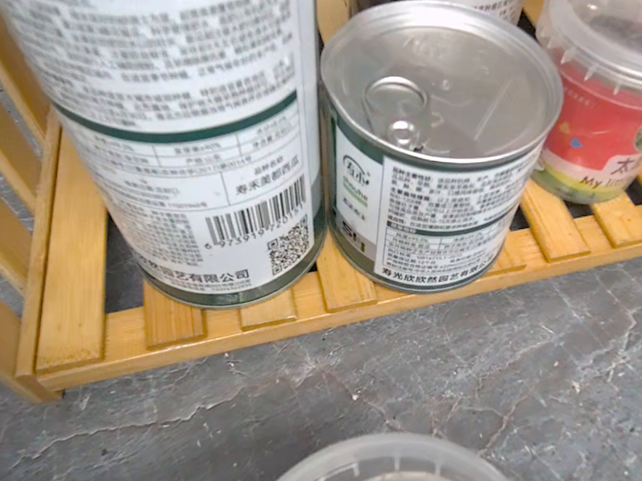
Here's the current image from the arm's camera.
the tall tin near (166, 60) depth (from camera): 10.5 centimetres
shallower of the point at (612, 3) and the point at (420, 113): the point at (420, 113)
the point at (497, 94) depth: 14.9 centimetres
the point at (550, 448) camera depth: 16.2 centimetres
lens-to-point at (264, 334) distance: 17.8 centimetres
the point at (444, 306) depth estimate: 19.9 centimetres
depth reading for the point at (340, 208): 17.1 centimetres
